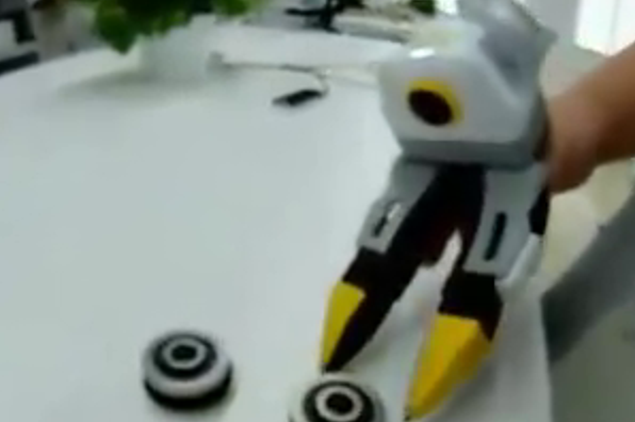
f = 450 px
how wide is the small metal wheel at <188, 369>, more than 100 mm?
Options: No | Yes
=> No
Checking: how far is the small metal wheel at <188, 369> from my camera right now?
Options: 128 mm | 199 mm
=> 199 mm
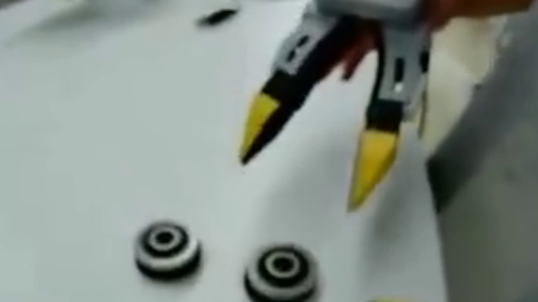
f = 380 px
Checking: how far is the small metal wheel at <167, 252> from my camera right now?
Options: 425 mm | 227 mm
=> 227 mm
